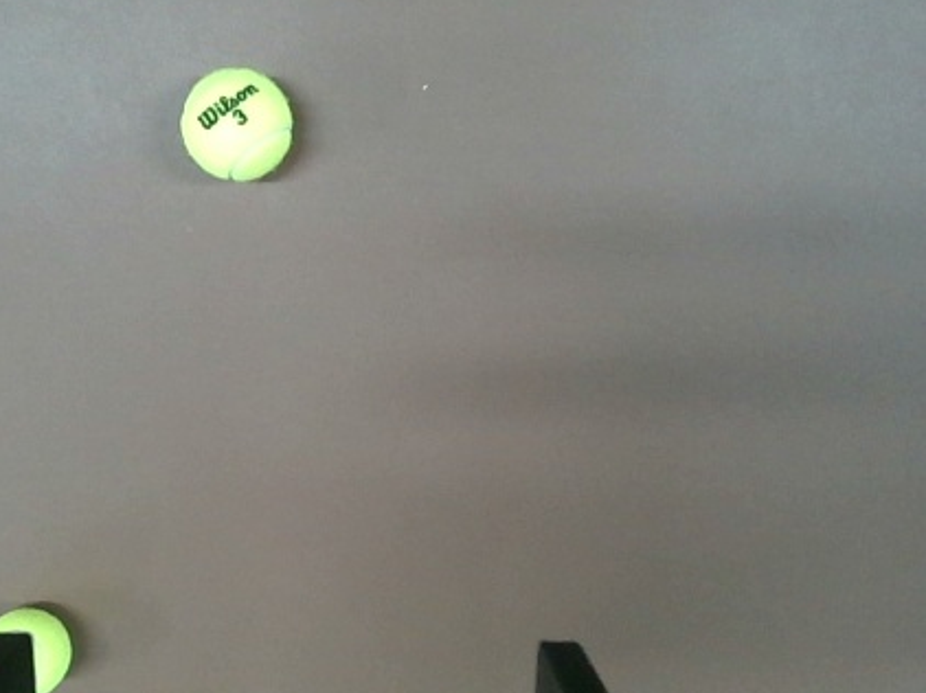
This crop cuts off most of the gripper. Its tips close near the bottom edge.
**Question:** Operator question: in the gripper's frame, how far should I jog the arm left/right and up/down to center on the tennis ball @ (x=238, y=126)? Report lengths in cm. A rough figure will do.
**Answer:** Left: 5 cm, then up: 17 cm

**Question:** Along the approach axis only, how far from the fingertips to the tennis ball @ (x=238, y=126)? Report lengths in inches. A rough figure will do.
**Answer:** 14 in

